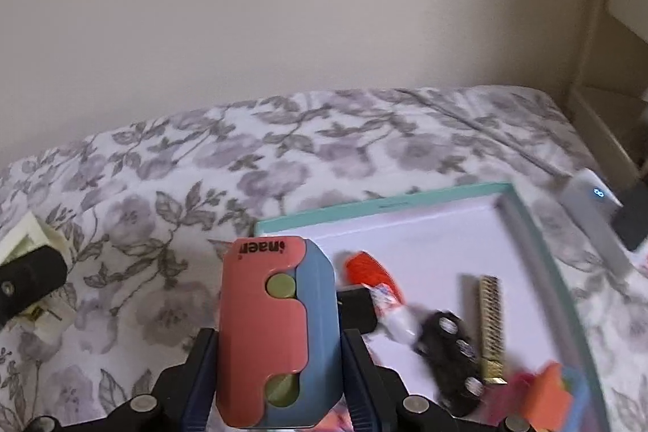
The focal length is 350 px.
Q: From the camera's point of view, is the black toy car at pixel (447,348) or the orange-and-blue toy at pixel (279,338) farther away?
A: The black toy car.
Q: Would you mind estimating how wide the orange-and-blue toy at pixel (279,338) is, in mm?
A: About 40 millimeters.
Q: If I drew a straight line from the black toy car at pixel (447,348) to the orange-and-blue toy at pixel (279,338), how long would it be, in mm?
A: About 145 millimeters.
